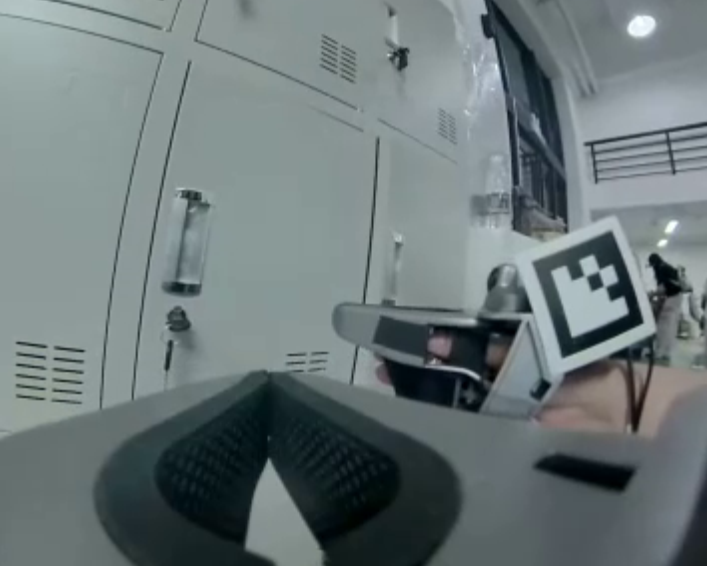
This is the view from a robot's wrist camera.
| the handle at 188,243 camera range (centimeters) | 26.9 |
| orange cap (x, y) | not found |
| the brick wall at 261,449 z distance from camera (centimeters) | can't see any brick wall |
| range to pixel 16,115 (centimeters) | 13.1 |
